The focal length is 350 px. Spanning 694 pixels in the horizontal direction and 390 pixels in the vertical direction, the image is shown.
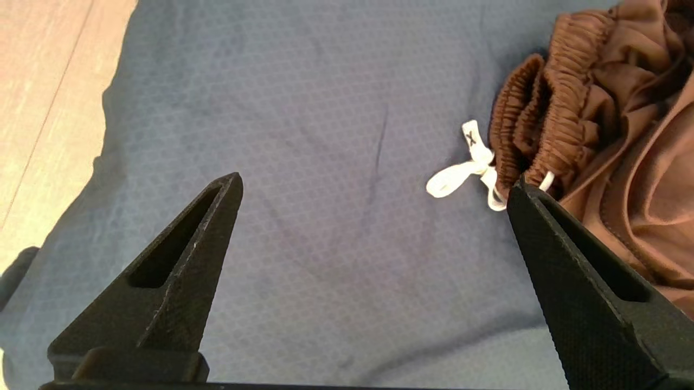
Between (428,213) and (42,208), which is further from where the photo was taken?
(42,208)

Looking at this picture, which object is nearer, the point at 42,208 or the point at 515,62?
the point at 515,62

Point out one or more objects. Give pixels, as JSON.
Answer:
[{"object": "garment", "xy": [624, 108]}]

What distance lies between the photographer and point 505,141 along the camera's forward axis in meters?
0.285

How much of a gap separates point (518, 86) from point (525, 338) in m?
0.210

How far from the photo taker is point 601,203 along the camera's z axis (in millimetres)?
249

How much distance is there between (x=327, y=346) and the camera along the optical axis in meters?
0.254

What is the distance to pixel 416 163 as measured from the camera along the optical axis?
275 mm

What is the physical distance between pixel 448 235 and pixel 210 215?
224 mm

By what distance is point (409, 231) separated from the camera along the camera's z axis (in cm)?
27.4

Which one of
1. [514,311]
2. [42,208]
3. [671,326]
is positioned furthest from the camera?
[42,208]

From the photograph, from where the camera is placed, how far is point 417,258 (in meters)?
0.275

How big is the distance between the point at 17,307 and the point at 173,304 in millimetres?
232

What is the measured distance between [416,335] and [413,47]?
22.7cm

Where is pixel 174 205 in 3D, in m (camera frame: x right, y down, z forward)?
(-0.113, 0.003, 0.225)

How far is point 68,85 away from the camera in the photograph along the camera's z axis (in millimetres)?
720

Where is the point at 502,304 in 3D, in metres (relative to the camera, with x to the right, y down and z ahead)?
(0.129, 0.088, 0.295)

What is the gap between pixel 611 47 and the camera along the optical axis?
0.869 ft
